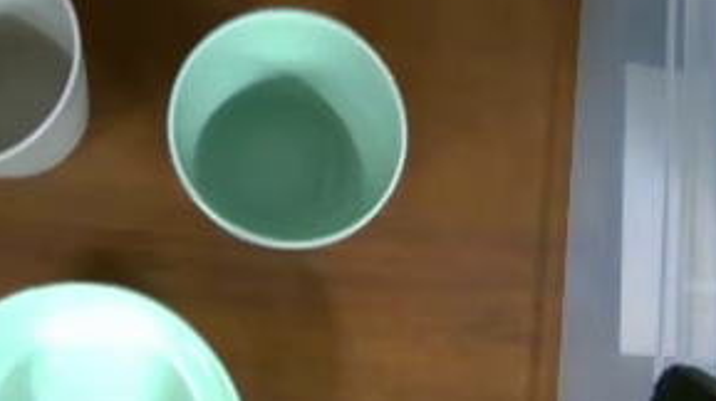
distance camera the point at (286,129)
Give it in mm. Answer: 337 mm
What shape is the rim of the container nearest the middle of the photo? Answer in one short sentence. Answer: Its rim is round.
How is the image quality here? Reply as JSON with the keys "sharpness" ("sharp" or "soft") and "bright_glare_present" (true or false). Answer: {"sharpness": "soft", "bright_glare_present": true}
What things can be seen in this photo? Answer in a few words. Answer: Cups, a pale green dish, a wooden surface, a clear plastic object
